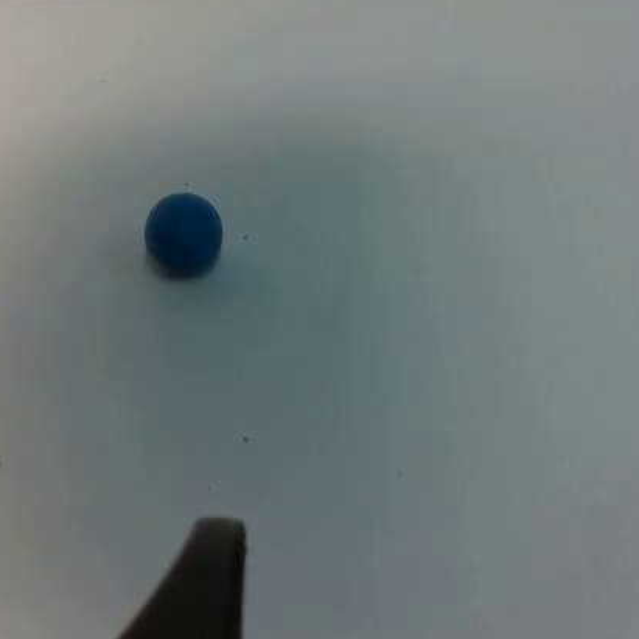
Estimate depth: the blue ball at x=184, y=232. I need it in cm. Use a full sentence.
From where the picture was taken, the blue ball at x=184, y=232 is about 50.0 cm away.
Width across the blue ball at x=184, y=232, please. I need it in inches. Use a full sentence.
The blue ball at x=184, y=232 is approximately 1.6 in in width.
